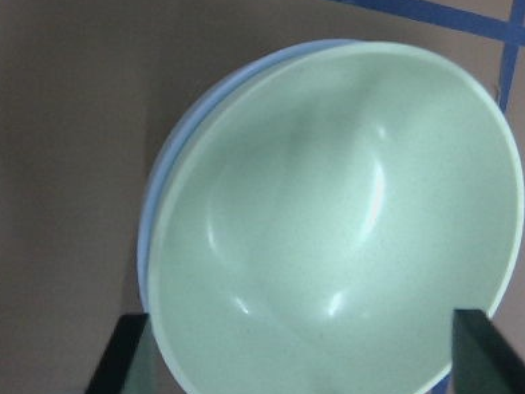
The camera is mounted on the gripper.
Question: how should u move the fingers to reach the green bowl at (342, 205) (side, height, depth)
(A) left: 0.027 meters, up: 0.004 meters, forward: 0.115 meters (B) right: 0.027 meters, up: 0.004 meters, forward: 0.115 meters
Answer: (B)

